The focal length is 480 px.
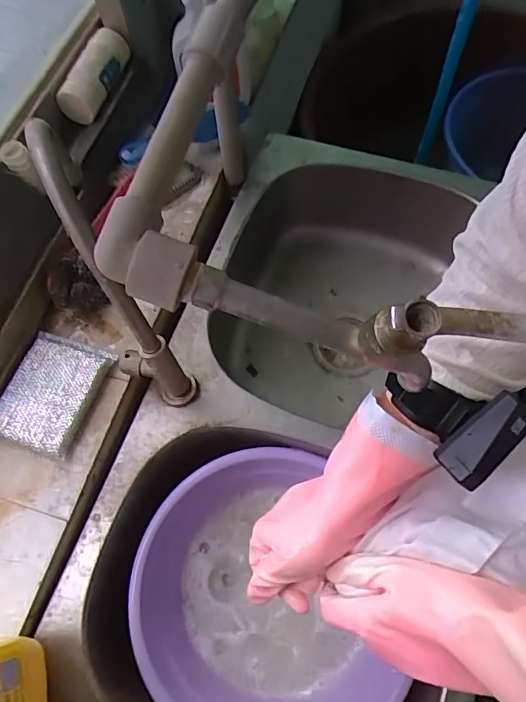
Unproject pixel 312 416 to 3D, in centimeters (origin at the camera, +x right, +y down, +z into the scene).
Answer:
(7.7, 10.0, 73.6)

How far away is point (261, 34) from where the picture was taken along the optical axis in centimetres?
83.0

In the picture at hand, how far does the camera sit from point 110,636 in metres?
0.465

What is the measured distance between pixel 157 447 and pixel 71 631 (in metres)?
0.186

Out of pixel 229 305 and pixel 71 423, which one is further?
pixel 71 423

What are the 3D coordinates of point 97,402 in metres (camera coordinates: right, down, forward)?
(-0.180, 0.056, 0.524)

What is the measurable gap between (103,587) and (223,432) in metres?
0.192

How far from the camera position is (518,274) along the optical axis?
1.044 feet

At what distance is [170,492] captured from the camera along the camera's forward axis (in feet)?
1.726

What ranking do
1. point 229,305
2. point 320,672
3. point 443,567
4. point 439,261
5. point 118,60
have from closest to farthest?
1. point 229,305
2. point 443,567
3. point 320,672
4. point 118,60
5. point 439,261

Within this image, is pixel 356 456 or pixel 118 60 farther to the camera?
pixel 118 60

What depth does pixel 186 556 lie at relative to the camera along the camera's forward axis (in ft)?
1.912

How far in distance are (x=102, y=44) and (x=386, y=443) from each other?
567 mm

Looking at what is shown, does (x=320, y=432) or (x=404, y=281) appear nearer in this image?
(x=320, y=432)

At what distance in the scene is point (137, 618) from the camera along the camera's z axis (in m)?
0.485

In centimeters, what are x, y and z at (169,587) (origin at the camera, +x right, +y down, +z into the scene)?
(-11.0, 27.8, 56.5)

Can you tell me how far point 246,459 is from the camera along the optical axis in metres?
0.541

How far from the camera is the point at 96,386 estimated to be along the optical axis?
20.52 inches

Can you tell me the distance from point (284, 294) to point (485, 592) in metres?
0.564

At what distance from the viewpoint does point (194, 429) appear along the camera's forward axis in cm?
52.3

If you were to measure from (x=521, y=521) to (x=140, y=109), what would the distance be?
2.069ft

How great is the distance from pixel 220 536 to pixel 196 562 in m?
0.040

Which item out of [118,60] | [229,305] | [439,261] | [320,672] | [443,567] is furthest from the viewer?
[439,261]
